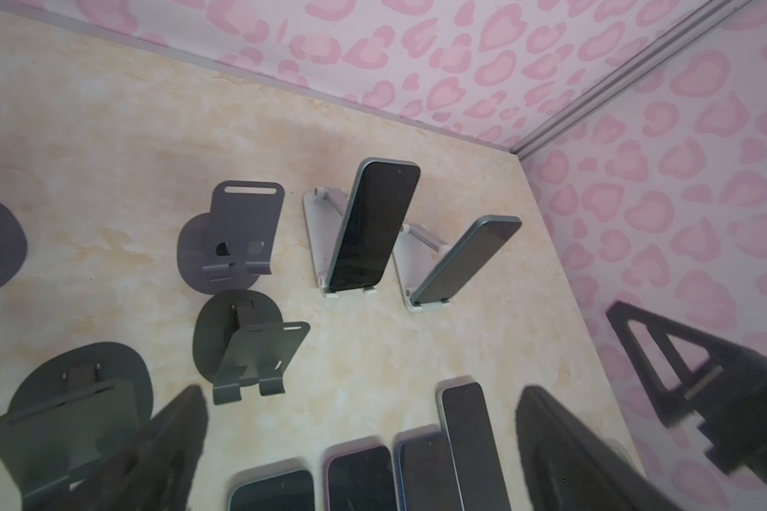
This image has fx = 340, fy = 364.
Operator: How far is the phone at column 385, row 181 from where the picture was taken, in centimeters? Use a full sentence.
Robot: The distance between the lens and the phone at column 385, row 181 is 32.2 centimeters.
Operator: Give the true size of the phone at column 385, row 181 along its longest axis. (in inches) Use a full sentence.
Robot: Measured end to end, the phone at column 385, row 181 is approximately 5.7 inches.
